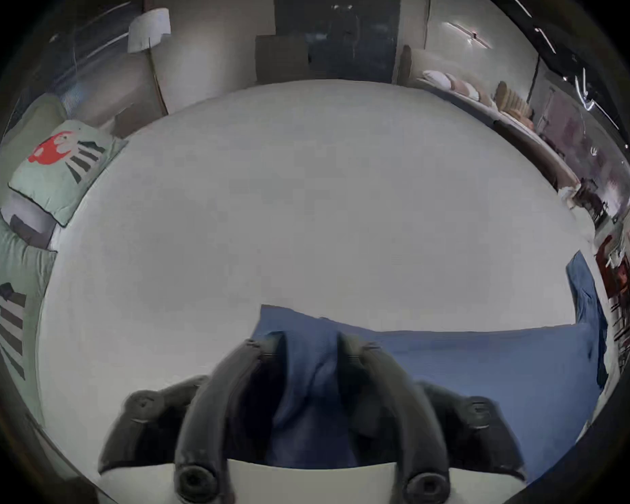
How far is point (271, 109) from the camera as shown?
0.34 metres

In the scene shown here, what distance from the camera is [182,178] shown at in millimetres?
211

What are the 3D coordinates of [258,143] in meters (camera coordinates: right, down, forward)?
(-0.080, -0.155, 0.240)

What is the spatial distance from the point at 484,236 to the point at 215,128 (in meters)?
0.48

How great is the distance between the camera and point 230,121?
320 mm

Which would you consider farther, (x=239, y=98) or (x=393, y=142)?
(x=239, y=98)

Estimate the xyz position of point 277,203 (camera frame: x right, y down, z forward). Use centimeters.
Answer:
(-3.7, -4.8, 18.6)

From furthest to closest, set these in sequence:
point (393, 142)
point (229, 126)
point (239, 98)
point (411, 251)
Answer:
point (239, 98) → point (229, 126) → point (393, 142) → point (411, 251)

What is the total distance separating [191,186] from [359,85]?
70.0 cm

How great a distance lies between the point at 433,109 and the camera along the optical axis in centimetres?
41.2

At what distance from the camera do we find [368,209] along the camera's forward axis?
17.6 centimetres

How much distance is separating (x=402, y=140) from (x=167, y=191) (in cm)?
34.9

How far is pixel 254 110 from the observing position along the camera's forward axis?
35.4 centimetres

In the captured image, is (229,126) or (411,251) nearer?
(411,251)

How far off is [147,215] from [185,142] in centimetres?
19.1

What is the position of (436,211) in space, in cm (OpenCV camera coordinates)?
(12.6, -4.2, 17.2)

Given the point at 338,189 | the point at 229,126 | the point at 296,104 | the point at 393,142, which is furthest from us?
the point at 296,104

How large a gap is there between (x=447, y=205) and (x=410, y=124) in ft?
0.78

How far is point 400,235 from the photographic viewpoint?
0.16m

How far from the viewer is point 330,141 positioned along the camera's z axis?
9.25 inches

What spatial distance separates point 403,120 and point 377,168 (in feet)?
0.76

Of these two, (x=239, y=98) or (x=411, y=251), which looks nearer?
(x=411, y=251)

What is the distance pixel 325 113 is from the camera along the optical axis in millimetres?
311
